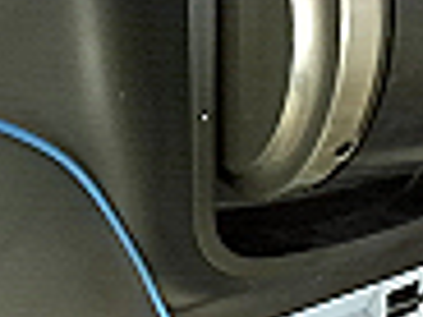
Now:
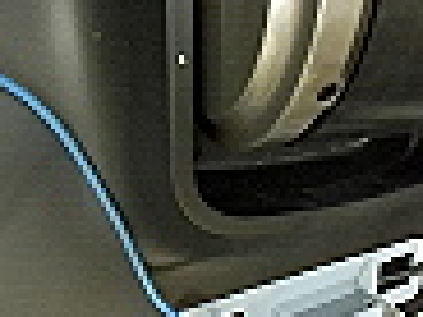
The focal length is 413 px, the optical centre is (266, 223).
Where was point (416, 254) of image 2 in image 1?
[422, 282]
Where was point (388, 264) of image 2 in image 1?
[399, 291]
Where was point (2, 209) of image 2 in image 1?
[33, 259]
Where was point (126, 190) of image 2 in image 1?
[149, 236]
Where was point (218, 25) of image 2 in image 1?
[238, 84]
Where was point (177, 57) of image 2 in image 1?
[200, 115]
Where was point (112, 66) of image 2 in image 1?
[137, 121]
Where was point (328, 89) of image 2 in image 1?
[344, 146]
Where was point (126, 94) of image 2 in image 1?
[150, 146]
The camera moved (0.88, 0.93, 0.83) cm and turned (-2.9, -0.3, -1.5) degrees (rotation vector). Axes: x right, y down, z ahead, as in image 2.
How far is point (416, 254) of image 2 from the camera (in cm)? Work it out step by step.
In image 1: (422, 282)
Lens distortion: small
Corrected for the turn = (422, 282) rotated by (2.9, 0.3, 1.5) degrees = (422, 265)
Parallax in y = 265 - 254 = 11 px
Pixels from centre = 265 - 223 = 42 px
Depth = (focal length × move down - pixels from centre × move ahead) / parallax = (413 × 0.93 - 42 × 0.83) / 11 = (384.09 - 34.86) / 11 = 349.23 / 11 = 31.7 cm
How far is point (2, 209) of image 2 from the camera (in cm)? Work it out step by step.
In image 1: (33, 259)
Lens distortion: small
Corrected for the turn = (33, 259) rotated by (2.9, 0.3, 1.5) degrees = (36, 232)
Parallax in x = 36 - 2 = 34 px
Pixels from centre = 36 - 266 = -230 px
Depth = (focal length × move right - pixels from centre × move ahead) / parallax = (413 × 0.88 - (-230) × 0.83) / 34 = (363.44 - (-190.9)) / 34 = 554.34 / 34 = 16.3 cm
